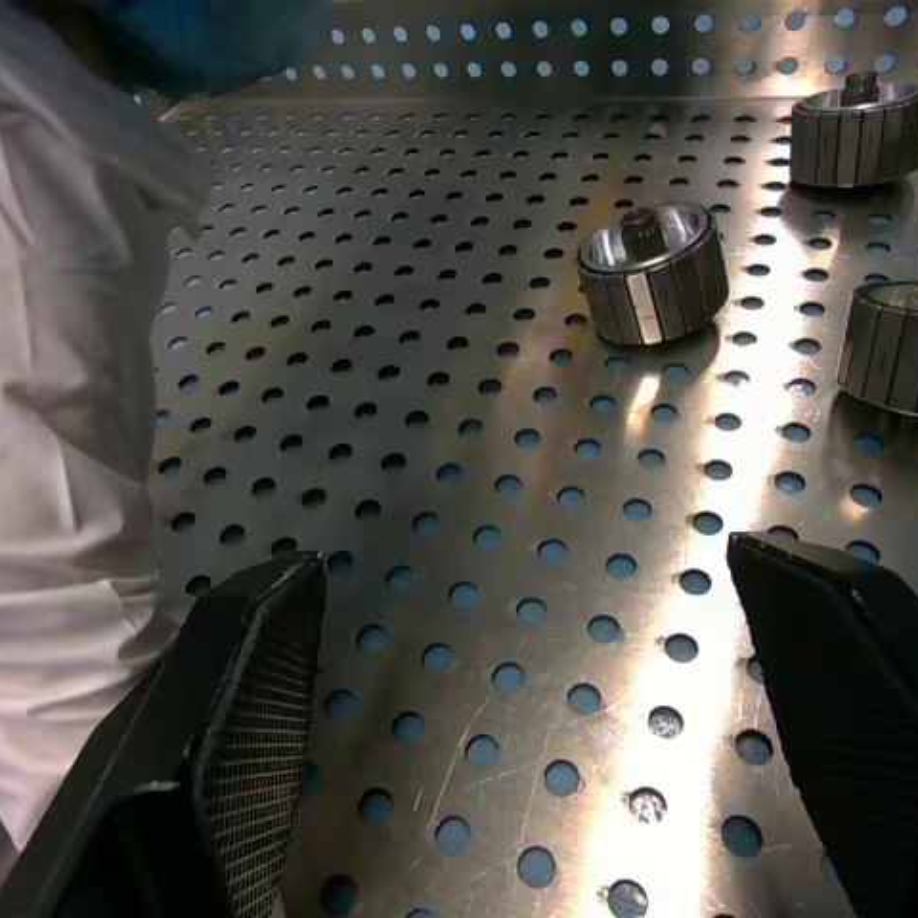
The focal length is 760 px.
Prompt: To get the metal roller @ <653, 272> to the ribbed roller @ <857, 134>, which way does it have to go in the frame: down or up?
Response: up

Prompt: Seen from the wrist camera, is moving the metal roller @ <653, 272> toward the ribbed roller @ <857, 134> a move to the right or to the left?
Response: right

Prompt: Fingers open to 0.01 m. Is the metal roller @ <653, 272> too wide for them?
Response: Yes.

